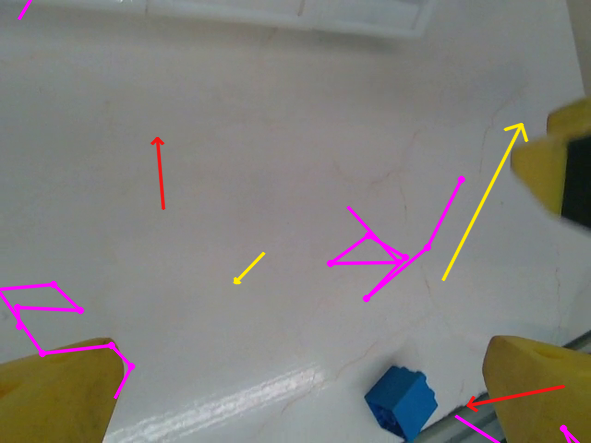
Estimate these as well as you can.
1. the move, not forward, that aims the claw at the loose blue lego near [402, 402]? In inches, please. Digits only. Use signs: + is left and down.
[-3.0, +6.4]
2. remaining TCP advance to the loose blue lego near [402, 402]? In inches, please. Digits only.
4.4
